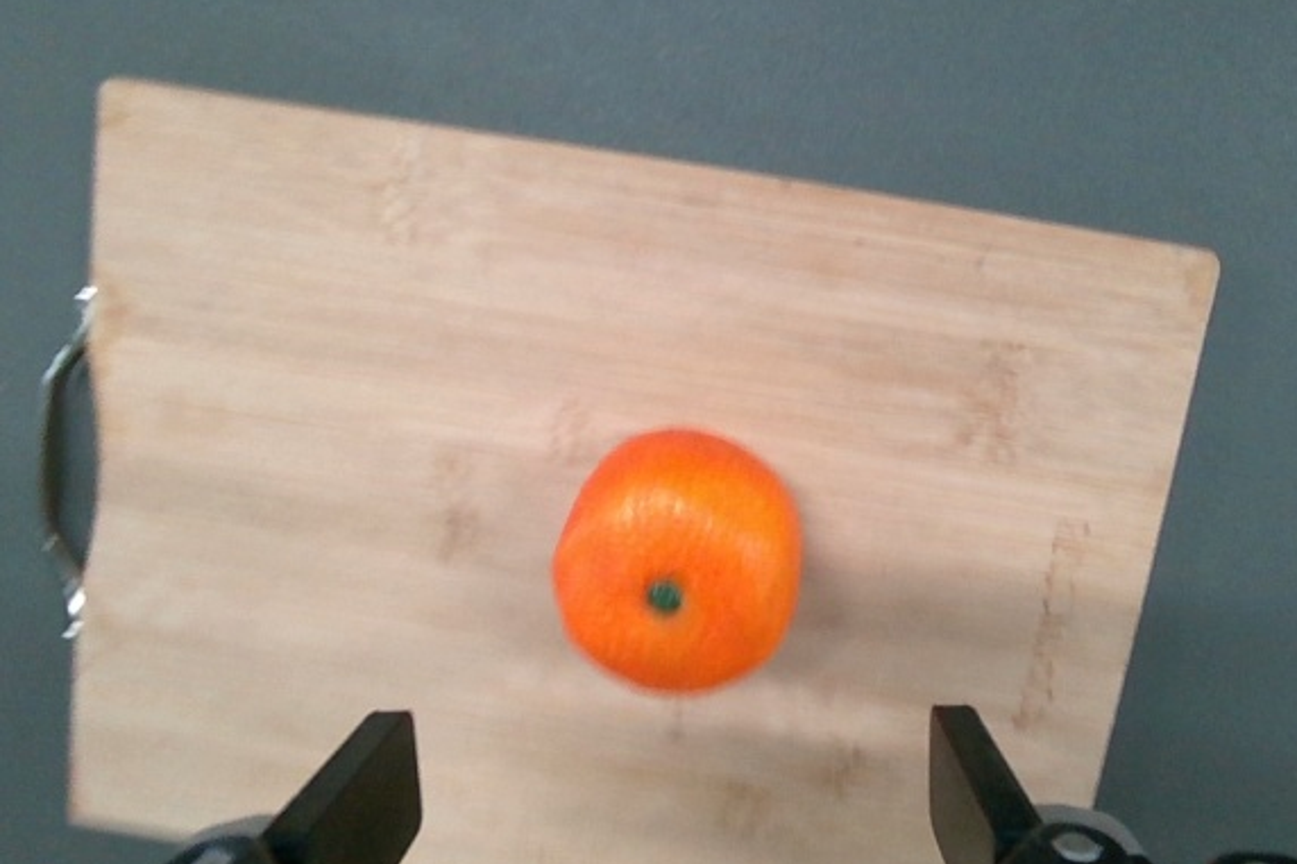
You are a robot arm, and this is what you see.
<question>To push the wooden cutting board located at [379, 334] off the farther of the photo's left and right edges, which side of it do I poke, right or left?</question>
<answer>left</answer>
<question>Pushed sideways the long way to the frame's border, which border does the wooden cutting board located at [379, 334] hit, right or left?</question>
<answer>right</answer>
